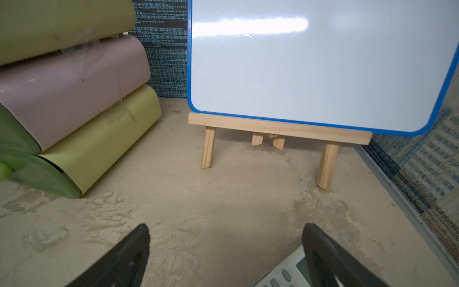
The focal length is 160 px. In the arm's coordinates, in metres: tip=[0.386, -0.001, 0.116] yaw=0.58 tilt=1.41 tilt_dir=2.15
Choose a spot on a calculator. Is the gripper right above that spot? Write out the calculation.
Calculator: at (286, 273)
Going straight down, the gripper lands: below the image
Error right in the image ~ 0.059 m
Error up in the image ~ 0.009 m
Image right, in the arm's axes = (cos(yaw), sin(yaw)) = (cos(0.58), sin(0.58)) = (0.836, 0.548)
Image up, in the arm's axes = (-sin(yaw), cos(yaw)) = (-0.548, 0.836)
Move = error right * image right + error up * image up = 0.059 * (0.836, 0.548) + 0.009 * (-0.548, 0.836) = (0.044, 0.040) m
Target = tip + move = (0.386, -0.001) + (0.044, 0.040) = (0.430, 0.039) m
Distance to move = sqrt(0.044**2 + 0.040**2) = 0.059 m
Lined up (within 0.02 m)? 0.059 >= 0.02, so no
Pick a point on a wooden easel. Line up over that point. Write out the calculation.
Wooden easel: at (310, 131)
Going straight down, the gripper lands: below the image
Error right in the image ~ 0.104 m
Error up in the image ~ 0.124 m
Image right, in the arm's axes = (cos(yaw), sin(yaw)) = (cos(0.58), sin(0.58)) = (0.836, 0.548)
Image up, in the arm's axes = (-sin(yaw), cos(yaw)) = (-0.548, 0.836)
Move = error right * image right + error up * image up = 0.104 * (0.836, 0.548) + 0.124 * (-0.548, 0.836) = (0.019, 0.161) m
Target = tip + move = (0.386, -0.001) + (0.019, 0.161) = (0.405, 0.160) m
Distance to move = sqrt(0.019**2 + 0.161**2) = 0.162 m
Lined up before the move (within 0.02 m)? 0.162 >= 0.02, so no
